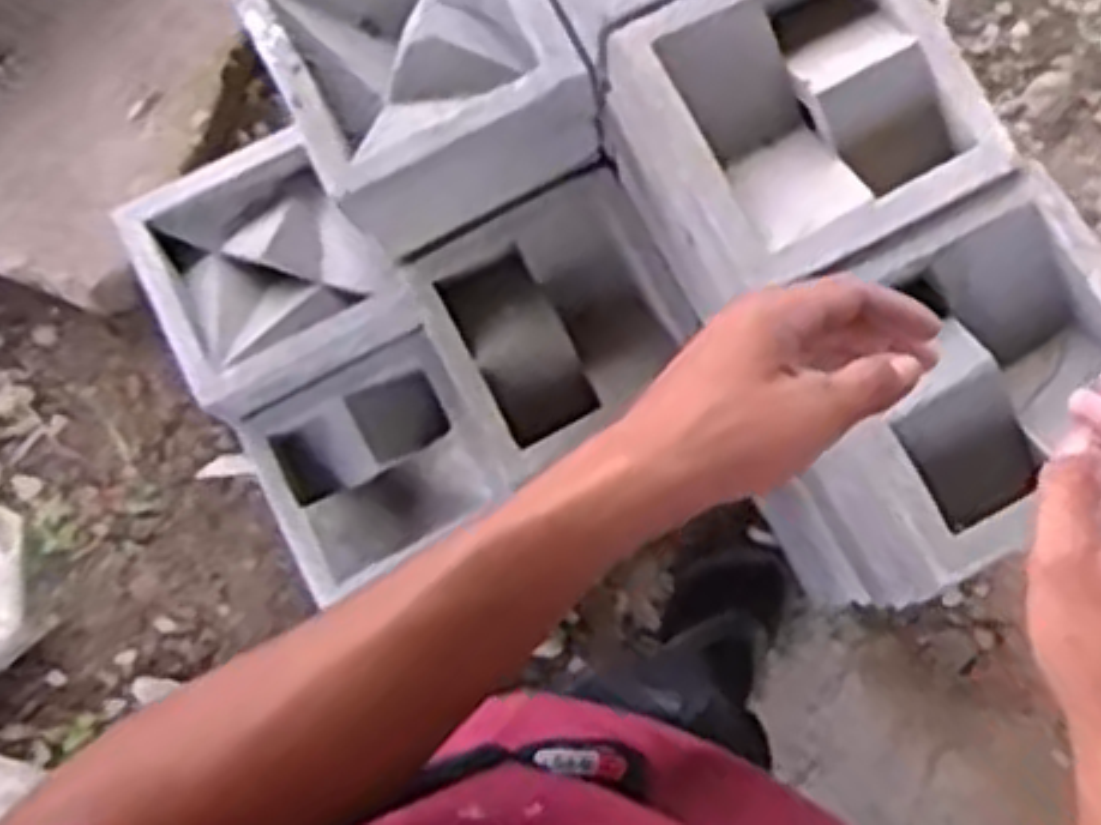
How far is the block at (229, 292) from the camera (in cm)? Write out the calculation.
Opposite edges: (205, 164), (314, 382)
Physical span ≈ 22.7 cm
Apparent span = √((314 − 205)² + (382 − 164)²) = 244 px
Focal length ≈ 1460 px
Depth = focal length × physical span / apparent span = 1460 × 22.7 / 244 = 135.8 cm
